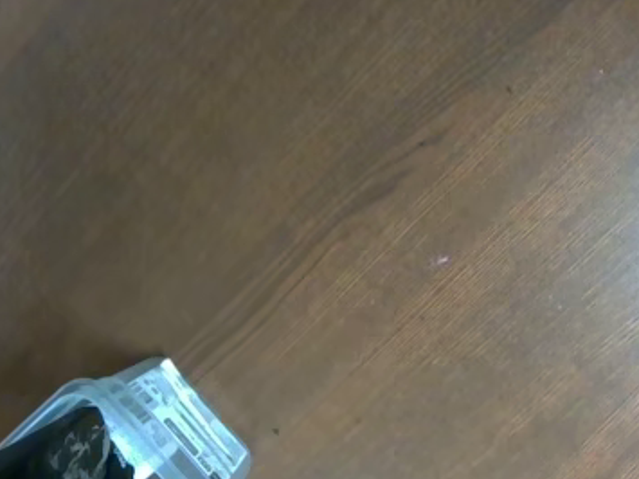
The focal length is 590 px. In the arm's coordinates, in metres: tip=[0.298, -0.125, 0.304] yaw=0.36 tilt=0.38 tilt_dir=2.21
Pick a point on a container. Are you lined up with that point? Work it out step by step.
Container: at (171, 438)
Going straight down, the gripper lands at: (440, 249)
Gap right in the image ≈ -0.170 m
Gap up in the image ≈ -0.120 m
Image right, in the arm's axes = (cos(yaw), sin(yaw)) = (cos(0.36), sin(0.36)) = (0.936, 0.352)
Image up, in the arm's axes = (-sin(yaw), cos(yaw)) = (-0.352, 0.936)
Move = gap right · image right + gap up · image up = -0.170 · (0.936, 0.352) + (-0.120) · (-0.352, 0.936) = (-0.117, -0.172) m
Goal = tip + move = (0.298, -0.125) + (-0.117, -0.172) = (0.181, -0.297) m
Length of the move = √((-0.117)² + (-0.172)²) = 0.208 m
Lined up (within 0.02 m)? 0.208 ≥ 0.02, so no
